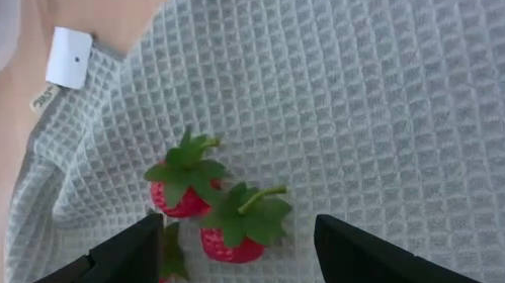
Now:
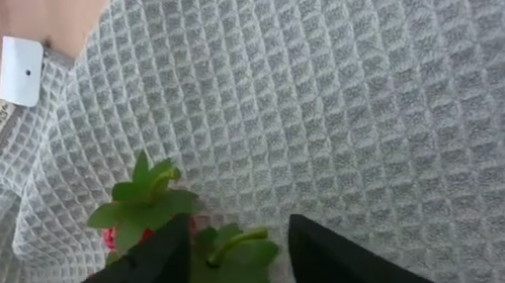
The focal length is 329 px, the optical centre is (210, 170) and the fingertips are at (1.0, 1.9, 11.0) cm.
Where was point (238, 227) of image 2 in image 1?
[259, 190]
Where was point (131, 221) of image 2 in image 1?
[176, 180]
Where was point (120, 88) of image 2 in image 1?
[168, 76]
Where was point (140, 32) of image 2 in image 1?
[188, 33]
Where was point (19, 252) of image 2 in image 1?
[60, 213]
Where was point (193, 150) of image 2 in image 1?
[224, 129]
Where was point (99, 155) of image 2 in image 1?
[143, 130]
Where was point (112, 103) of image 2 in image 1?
[160, 88]
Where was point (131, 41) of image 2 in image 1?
[179, 39]
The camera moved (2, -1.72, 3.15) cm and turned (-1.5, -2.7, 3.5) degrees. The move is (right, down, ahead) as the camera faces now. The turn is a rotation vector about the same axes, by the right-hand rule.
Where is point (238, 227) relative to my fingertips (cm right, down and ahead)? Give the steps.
Same point in image 1: (259, 190)
Lens distortion: small
With the camera's turn undone = (259, 190) rotated by (1.5, 2.7, -3.5) degrees = (276, 178)
Parallax in y = 178 - 227 = -49 px
Pixels from centre = 178 - 170 = 8 px
Depth = (focal length * move down - pixels from centre * move ahead) / parallax = (329 * (-1.72) - 8 * 3.15) / (-49) = (-565.88 - 25.2) / (-49) = -591.08 / (-49) = 12.1 cm
Right of the camera = (x - centre x) * depth / focal length = (238 - 210) * 12.1 / 329 = 1.0 cm
Down from the camera = (y - centre y) * depth / focal length = (227 - 170) * 12.1 / 329 = 2.1 cm
Offset = (right, down, depth) - fingertips = (1.0, 2.1, 12.1) - (1.0, 1.9, 11.0) = (0.0, 0.2, 1.1) cm
Between the fingers? maybe
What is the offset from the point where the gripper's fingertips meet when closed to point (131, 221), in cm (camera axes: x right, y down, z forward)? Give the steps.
Same point in image 1: (176, 180)
Lens distortion: small
With the camera's turn undone = (176, 180) rotated by (1.5, 2.7, -3.5) degrees = (192, 173)
Parallax in x = 192 - 131 = 61 px
Pixels from centre = 192 - 210 = -18 px
Depth = (focal length * move right - pixels from centre * move ahead) / parallax = (329 * 2 - (-18) * 3.15) / 61 = (658 - (-56.7)) / 61 = 714.7 / 61 = 11.7 cm
Right of the camera = (x - centre x) * depth / focal length = (131 - 210) * 11.7 / 329 = -2.8 cm
Down from the camera = (y - centre y) * depth / focal length = (221 - 170) * 11.7 / 329 = 1.8 cm
Offset = (right, down, depth) - fingertips = (-2.8, 1.8, 11.7) - (1.0, 1.9, 11.0) = (-3.8, -0.1, 0.7) cm
Between the fingers? maybe
